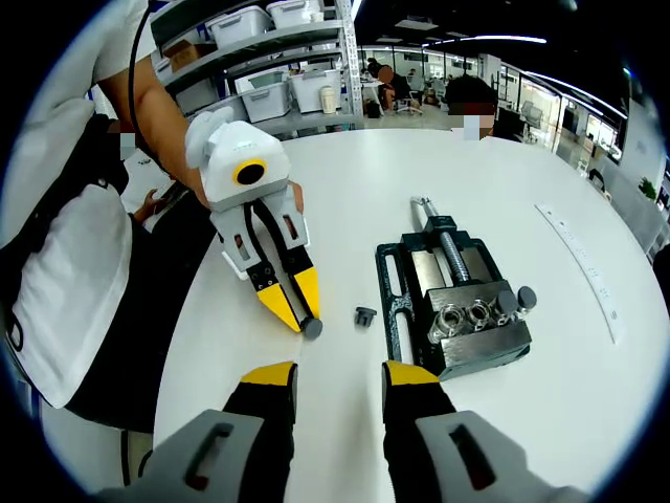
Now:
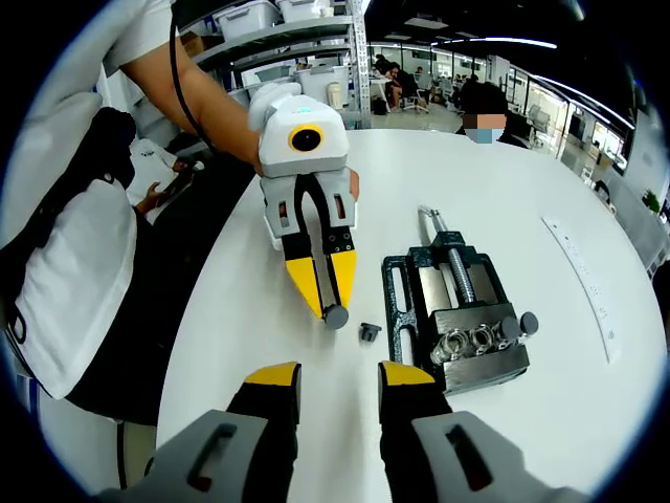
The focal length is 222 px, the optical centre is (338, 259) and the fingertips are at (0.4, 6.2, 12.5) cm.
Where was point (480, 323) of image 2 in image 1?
[476, 298]
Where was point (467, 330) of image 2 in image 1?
[463, 307]
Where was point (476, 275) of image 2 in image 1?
[470, 257]
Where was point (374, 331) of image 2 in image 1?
[369, 315]
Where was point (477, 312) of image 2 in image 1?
[472, 290]
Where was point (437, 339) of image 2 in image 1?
[432, 317]
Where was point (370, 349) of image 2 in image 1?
[366, 334]
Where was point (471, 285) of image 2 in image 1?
[465, 265]
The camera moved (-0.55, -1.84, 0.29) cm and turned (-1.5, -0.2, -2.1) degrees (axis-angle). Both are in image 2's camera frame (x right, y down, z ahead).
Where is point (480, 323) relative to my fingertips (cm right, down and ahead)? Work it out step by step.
Match in image 1: (476, 298)
Lens distortion: too large to triangulate
Estimated depth ≈ 14.2 cm
Right of the camera ≈ 11.1 cm
Down from the camera ≈ 5.0 cm
From the fingertips = (right, down, depth) − fingertips = (11.1, 5.0, 14.2) − (0.4, 6.2, 12.5) = (10.7, -1.2, 1.7) cm
Would the fingertips close on that exact spot? no
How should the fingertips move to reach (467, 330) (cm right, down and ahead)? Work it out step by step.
Match in image 1: (463, 307)
Lens distortion: too large to triangulate
Estimated depth ≈ 14.0 cm
Right of the camera ≈ 9.7 cm
Down from the camera ≈ 5.4 cm
From the fingertips = (right, down, depth) − fingertips = (9.7, 5.4, 14.0) − (0.4, 6.2, 12.5) = (9.3, -0.8, 1.5) cm
Would the fingertips close on that exact spot? no
